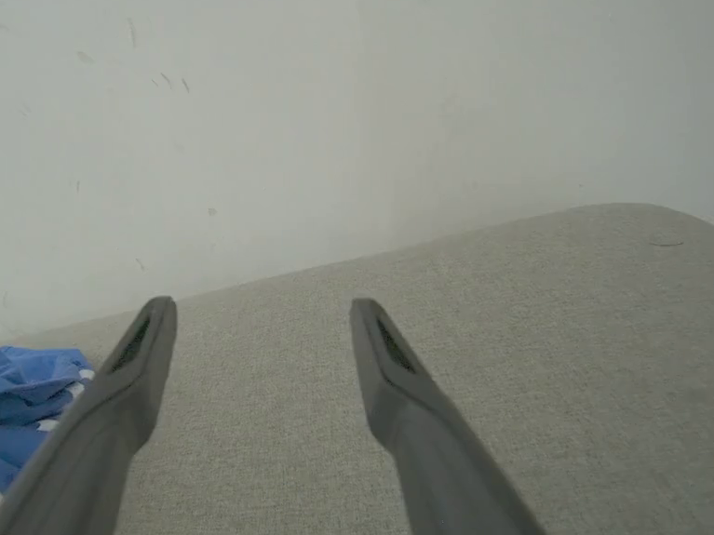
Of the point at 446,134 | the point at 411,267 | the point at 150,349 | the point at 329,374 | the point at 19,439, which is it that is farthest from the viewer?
the point at 446,134

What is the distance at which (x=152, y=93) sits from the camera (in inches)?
18.52

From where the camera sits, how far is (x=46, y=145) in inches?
18.96

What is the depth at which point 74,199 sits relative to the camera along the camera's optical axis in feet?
1.705

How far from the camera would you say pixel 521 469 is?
0.232 m

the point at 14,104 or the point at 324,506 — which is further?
the point at 14,104

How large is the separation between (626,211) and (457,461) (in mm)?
448

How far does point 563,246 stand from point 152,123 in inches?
16.88

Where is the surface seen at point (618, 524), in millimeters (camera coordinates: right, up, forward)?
(104, -103, 206)

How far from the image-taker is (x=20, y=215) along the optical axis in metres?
0.521

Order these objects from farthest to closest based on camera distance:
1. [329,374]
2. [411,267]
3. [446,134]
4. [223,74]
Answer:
[446,134] > [223,74] > [411,267] > [329,374]

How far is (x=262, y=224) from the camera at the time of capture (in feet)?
1.855

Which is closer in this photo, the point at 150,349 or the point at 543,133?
the point at 150,349

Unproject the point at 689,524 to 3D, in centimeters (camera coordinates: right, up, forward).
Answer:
(12.9, -10.0, 20.2)

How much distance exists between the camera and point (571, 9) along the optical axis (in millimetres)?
486

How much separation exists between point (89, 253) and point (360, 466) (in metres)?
0.492

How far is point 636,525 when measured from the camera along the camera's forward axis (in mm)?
205

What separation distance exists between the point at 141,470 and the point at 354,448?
4.96 inches

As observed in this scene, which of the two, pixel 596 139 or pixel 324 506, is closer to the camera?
pixel 324 506

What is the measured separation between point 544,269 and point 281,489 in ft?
0.828

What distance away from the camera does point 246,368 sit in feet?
1.058

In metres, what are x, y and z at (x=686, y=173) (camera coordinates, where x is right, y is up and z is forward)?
(0.373, 0.109, 0.591)

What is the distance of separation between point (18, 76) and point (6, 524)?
0.566m
